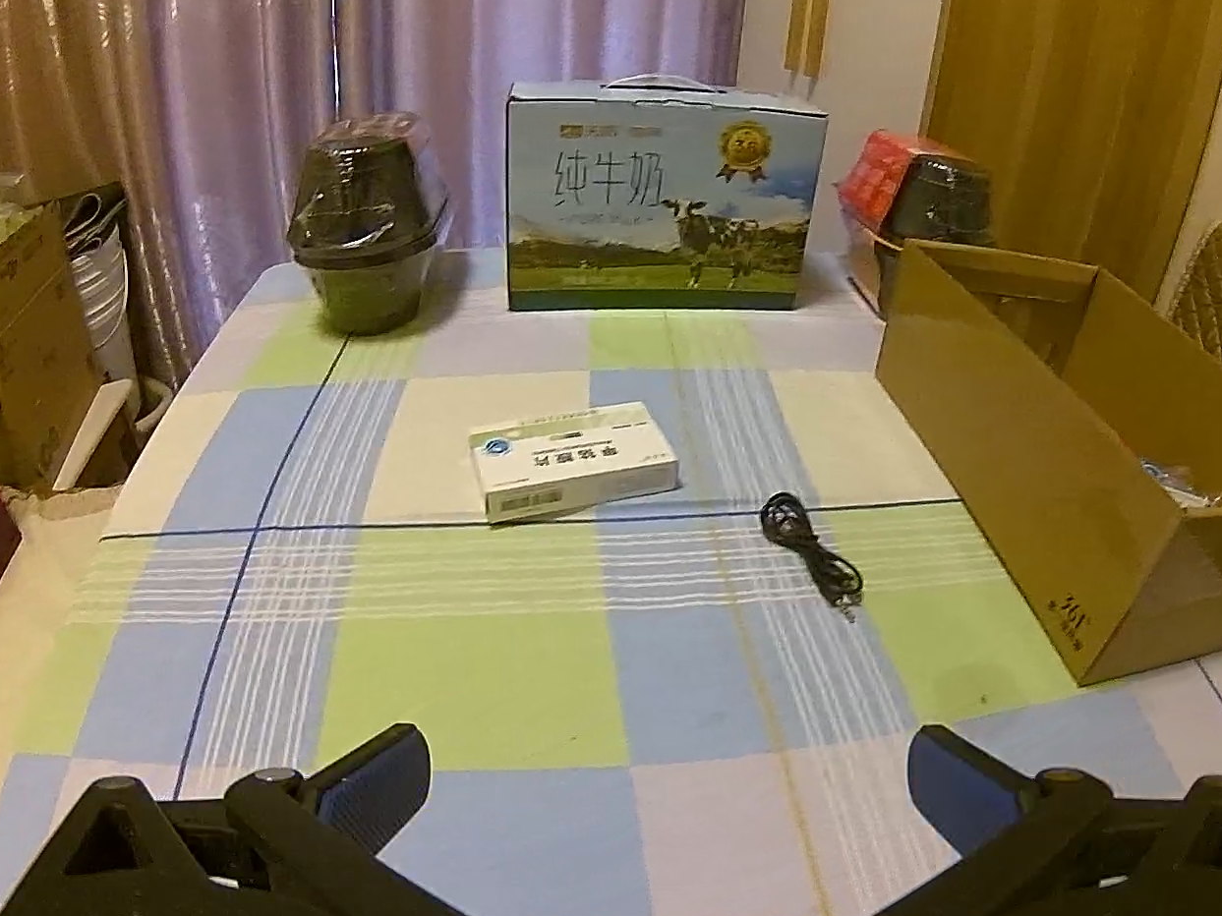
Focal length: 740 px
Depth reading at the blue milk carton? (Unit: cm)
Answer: Approximately 58.2cm.
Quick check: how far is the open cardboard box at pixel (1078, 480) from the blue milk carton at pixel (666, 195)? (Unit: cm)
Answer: It comes to 41.8cm.
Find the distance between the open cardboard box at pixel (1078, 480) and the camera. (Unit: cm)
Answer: It's 36.0cm away.
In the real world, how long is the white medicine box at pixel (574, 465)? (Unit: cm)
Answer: Around 12.3cm, longest side.
